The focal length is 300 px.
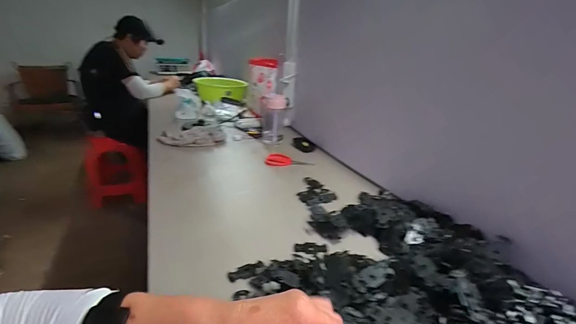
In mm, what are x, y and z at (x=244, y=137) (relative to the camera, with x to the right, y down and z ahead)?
(-166, -93, 1152)

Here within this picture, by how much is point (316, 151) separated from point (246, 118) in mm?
391

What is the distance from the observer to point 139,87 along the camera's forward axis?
157.5 cm

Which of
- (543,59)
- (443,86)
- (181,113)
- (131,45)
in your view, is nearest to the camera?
(543,59)

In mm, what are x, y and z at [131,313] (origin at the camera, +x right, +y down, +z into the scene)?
(-138, 133, 265)

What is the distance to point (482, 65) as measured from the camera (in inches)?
38.50

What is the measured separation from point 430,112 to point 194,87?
123.0 cm

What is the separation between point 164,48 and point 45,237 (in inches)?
60.12

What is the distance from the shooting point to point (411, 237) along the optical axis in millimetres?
568

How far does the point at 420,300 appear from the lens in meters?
0.415

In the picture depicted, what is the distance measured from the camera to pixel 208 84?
1.628 m

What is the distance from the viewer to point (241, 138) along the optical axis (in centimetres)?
114.3

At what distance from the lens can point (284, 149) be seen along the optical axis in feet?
3.545

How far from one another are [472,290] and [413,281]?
0.248 feet

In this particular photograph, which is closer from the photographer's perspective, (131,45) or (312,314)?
(312,314)

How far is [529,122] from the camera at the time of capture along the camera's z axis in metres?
0.967

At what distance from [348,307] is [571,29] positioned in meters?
1.007

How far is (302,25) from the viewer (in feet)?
4.031

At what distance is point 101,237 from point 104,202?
0.708 feet

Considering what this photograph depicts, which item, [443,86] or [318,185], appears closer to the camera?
[318,185]

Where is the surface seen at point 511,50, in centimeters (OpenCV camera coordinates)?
(67.5, -33.7, 90.8)

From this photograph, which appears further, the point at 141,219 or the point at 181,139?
the point at 141,219

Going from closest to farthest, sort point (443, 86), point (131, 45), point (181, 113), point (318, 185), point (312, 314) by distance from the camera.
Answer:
point (312, 314) → point (318, 185) → point (443, 86) → point (181, 113) → point (131, 45)
